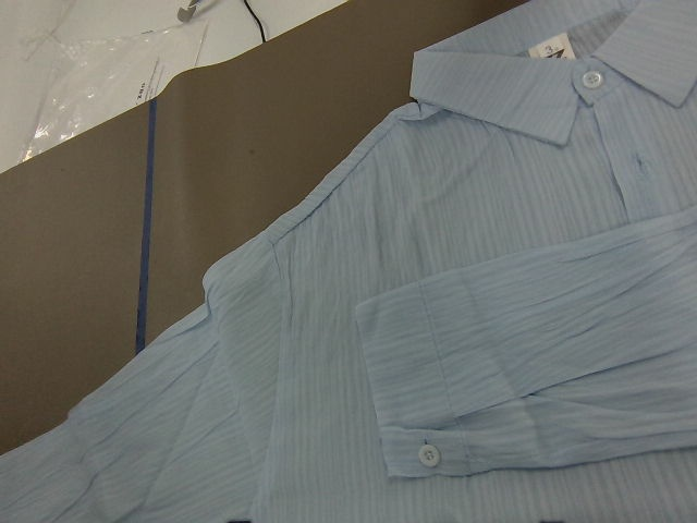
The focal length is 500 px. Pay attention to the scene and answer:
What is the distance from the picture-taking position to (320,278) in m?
0.37

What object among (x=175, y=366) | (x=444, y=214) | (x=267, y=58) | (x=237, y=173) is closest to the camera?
(x=444, y=214)

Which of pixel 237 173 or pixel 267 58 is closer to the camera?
pixel 237 173

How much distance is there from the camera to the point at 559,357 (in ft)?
0.92

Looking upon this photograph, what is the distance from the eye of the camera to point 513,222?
319 mm

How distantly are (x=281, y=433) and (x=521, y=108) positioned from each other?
0.27 metres

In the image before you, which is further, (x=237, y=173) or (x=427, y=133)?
(x=237, y=173)

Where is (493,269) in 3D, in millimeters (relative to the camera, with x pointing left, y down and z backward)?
(-90, 6, -315)

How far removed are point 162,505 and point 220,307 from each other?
149 millimetres

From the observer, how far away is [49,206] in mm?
549

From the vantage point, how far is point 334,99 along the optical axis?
41.6 centimetres

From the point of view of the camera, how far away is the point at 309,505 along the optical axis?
31.8cm

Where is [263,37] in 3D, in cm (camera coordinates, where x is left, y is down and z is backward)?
(11.1, -28.3, -64.1)

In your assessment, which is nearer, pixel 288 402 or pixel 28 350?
pixel 288 402

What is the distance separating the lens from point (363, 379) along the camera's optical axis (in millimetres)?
330

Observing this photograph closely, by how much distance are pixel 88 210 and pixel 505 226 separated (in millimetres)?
417

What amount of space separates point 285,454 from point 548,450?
0.17 meters

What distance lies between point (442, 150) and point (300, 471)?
0.782 ft

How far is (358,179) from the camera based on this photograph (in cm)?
38.1

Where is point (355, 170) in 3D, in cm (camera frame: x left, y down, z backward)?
(-0.4, -6.8, -38.5)

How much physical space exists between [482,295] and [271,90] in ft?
0.89

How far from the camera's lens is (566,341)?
0.28 meters

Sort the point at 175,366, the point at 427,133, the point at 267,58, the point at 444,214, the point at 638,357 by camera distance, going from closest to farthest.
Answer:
the point at 638,357 < the point at 444,214 < the point at 427,133 < the point at 175,366 < the point at 267,58
